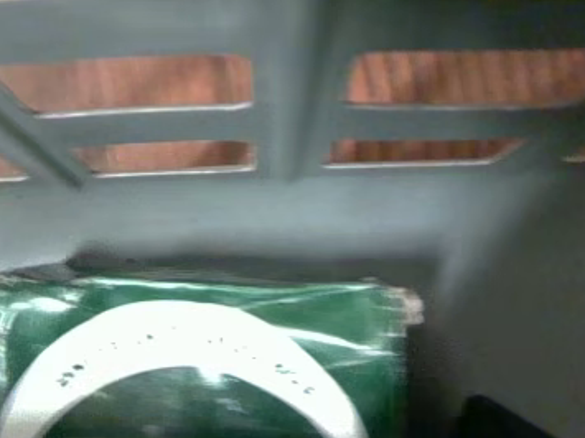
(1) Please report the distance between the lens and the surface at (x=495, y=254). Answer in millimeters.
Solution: around 102mm
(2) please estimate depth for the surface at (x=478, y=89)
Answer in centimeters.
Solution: around 12.2cm
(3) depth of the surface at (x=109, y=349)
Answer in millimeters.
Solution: around 74mm
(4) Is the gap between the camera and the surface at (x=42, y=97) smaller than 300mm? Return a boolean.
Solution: true
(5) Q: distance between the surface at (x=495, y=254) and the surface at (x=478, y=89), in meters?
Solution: around 0.040m
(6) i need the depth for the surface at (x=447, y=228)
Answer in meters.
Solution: around 0.102m
